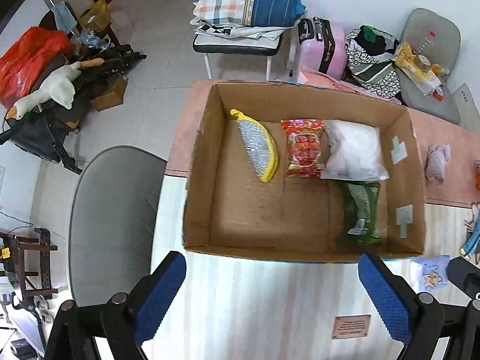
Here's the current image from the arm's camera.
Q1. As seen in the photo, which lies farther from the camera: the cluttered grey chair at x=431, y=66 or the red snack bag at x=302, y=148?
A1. That would be the cluttered grey chair.

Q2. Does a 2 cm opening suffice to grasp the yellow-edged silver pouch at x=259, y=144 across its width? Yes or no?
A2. No.

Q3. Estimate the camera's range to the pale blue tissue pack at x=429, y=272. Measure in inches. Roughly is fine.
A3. It's about 12 in away.

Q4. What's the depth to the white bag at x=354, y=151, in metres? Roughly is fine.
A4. Maybe 0.33 m.

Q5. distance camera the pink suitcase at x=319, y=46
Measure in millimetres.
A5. The depth is 781 mm.

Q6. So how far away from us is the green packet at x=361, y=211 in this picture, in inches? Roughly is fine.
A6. Roughly 13 in from the viewpoint.

